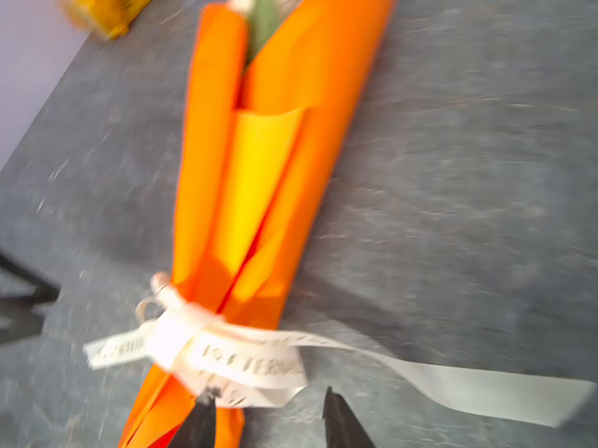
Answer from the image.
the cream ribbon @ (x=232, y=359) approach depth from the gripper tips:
6.1 cm.
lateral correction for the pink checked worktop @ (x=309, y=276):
Not visible.
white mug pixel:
No white mug in view.
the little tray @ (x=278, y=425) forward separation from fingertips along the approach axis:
Not in this picture.
